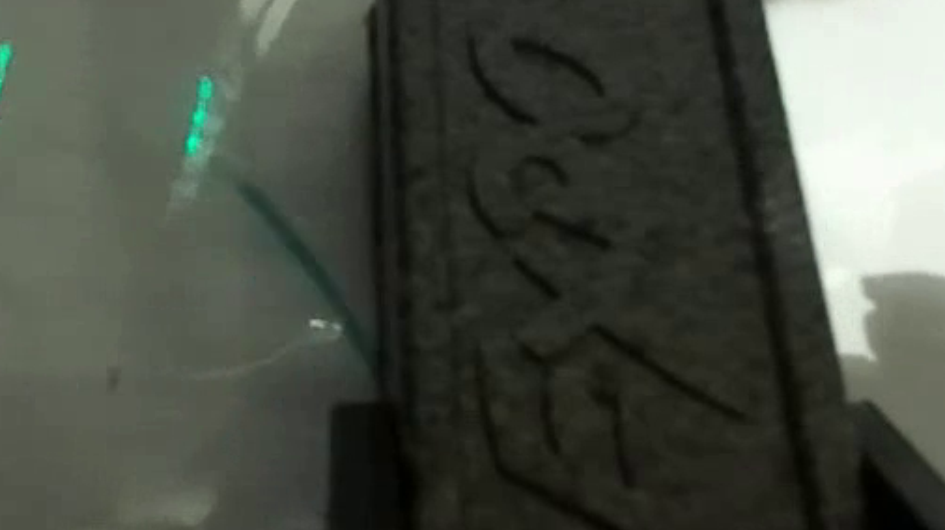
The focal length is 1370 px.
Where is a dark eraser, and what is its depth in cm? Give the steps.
Location: (611, 366)
Endpoints: (383, 375), (823, 300)
Size in pixels = sqrt((823 - 383)^2 + (375 - 300)^2) = 446 px
Real size ≈ 4.9 cm
Distance from the camera = focal length * real size / size in pixels = 1370 * 4.9 / 446 = 15.1 cm
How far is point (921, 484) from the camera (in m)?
0.14
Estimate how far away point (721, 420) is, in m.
0.15
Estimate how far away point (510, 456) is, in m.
0.14
